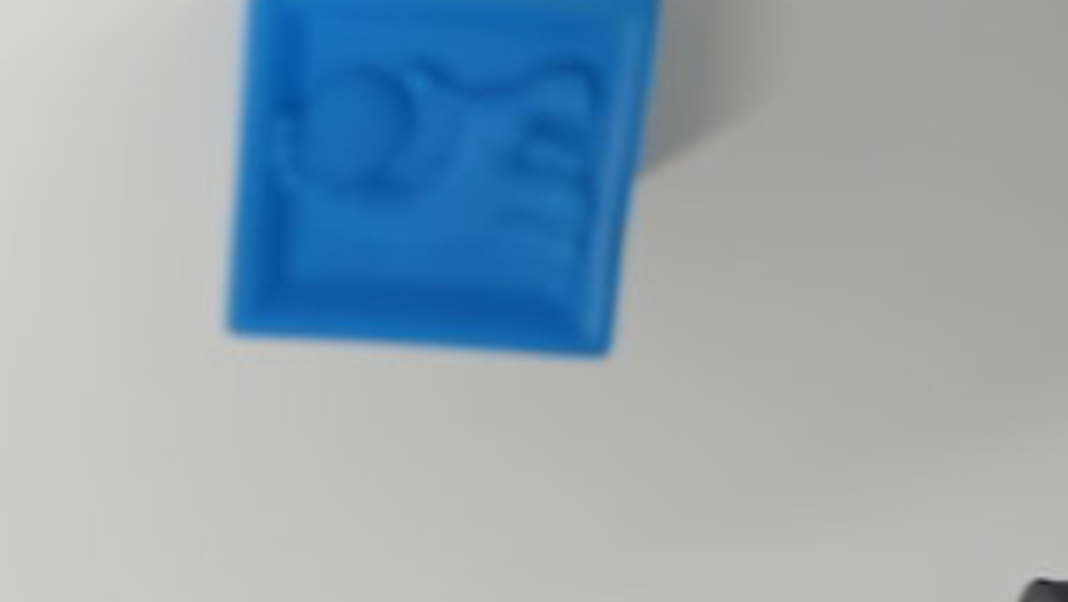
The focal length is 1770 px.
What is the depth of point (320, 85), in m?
0.234
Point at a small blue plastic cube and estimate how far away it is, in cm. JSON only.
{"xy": [449, 54], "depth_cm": 23.3}
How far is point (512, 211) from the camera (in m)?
0.239
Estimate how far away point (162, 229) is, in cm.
29.2
